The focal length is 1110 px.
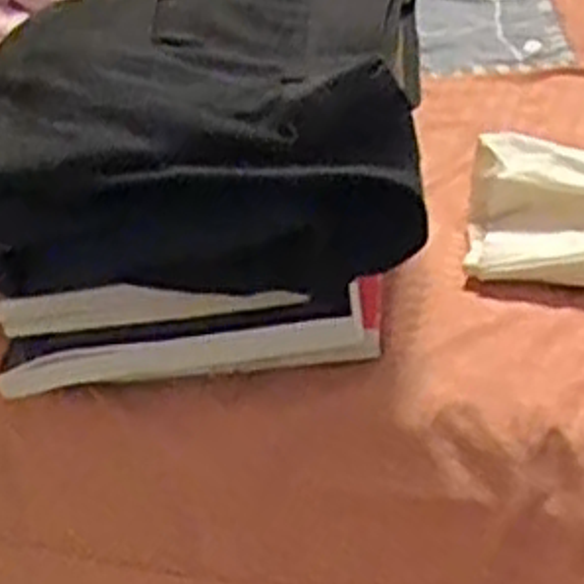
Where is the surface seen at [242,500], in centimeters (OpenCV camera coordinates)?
(-2.4, 10.2, 54.4)

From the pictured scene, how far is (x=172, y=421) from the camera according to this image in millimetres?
542

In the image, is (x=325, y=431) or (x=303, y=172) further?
(x=325, y=431)

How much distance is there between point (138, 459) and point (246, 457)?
0.06 m

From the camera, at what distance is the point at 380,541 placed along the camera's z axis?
529mm

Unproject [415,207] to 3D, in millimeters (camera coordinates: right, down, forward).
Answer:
(52, -36, 467)

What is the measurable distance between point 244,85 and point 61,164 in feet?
0.31

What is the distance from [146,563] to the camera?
57.6 cm

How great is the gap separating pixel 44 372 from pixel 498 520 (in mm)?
221

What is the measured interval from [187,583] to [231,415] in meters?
0.10

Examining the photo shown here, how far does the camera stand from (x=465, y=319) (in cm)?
54.9

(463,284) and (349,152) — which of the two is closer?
(349,152)

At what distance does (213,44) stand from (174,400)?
0.17 m

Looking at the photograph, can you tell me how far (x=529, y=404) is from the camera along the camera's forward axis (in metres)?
0.50

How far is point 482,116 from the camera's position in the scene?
803 millimetres

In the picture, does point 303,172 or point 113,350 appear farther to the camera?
point 113,350

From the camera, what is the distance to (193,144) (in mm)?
471

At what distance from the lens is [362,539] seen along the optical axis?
0.53m

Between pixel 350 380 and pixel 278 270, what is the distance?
0.07 metres

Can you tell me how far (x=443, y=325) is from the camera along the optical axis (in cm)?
54.8

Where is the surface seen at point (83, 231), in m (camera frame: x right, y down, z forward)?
(-0.092, -0.027, 0.500)
